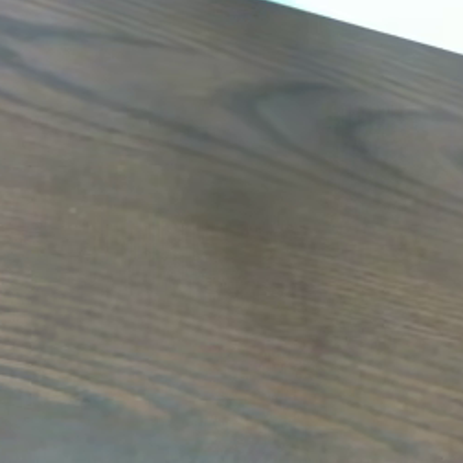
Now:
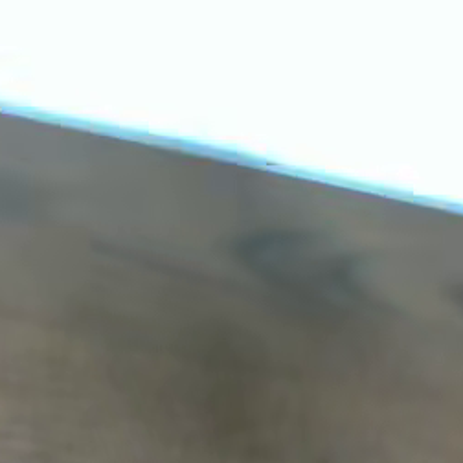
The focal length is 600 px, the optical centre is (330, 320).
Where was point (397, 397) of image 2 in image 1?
[398, 273]
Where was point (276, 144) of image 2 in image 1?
out of view
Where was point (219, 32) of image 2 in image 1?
out of view
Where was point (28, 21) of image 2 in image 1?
out of view
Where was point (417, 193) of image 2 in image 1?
[435, 43]
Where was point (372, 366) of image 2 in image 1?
[374, 240]
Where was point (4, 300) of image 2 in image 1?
out of view
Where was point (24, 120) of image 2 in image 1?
out of view
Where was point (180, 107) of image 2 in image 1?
out of view
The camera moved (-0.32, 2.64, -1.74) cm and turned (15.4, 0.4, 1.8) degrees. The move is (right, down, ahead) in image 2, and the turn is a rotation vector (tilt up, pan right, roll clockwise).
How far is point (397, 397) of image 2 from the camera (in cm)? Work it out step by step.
In image 1: (398, 273)
Lens distortion: small
Without the rotation = (398, 273) rotated by (-15.4, -0.4, -1.8) degrees = (396, 434)
Disparity in y = 434 - 397 = 37 px
Pixels from centre = 434 - 320 = 114 px
Depth = (focal length × move down - pixels from centre × move ahead) / disparity = (600 × 2.64 - 114 × (-1.74)) / 37 = (1584 - (-198.36)) / 37 = 1782.36 / 37 = 48.2 cm
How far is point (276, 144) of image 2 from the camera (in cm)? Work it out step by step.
In image 1: out of view, so can't triangulate
Depth by eye ≈ 54.8 cm
